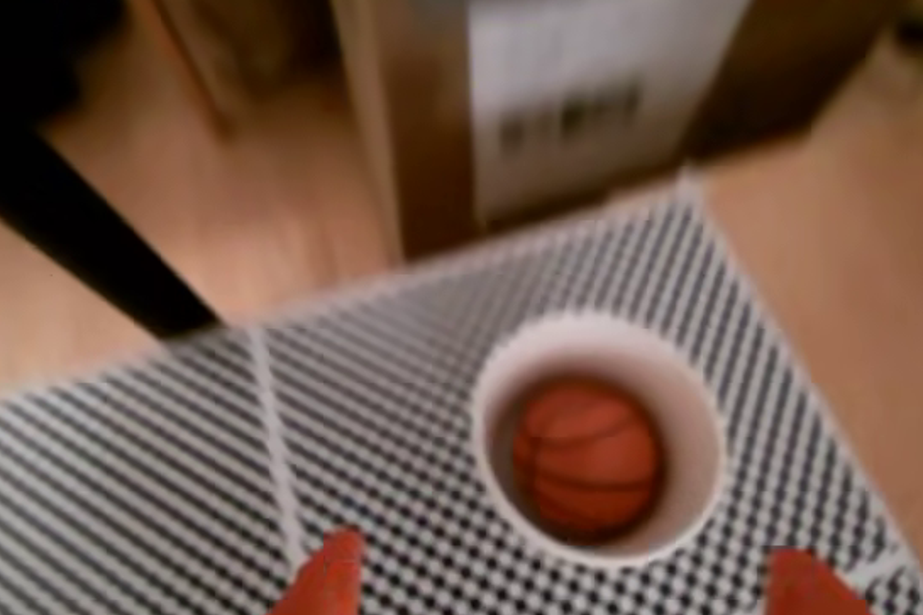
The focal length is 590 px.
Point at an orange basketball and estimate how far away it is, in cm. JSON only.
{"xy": [588, 443], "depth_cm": 26.2}
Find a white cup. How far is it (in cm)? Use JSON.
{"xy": [607, 348], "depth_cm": 25.2}
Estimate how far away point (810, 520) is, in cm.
28.4
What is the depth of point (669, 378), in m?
0.237
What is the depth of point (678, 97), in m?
0.531
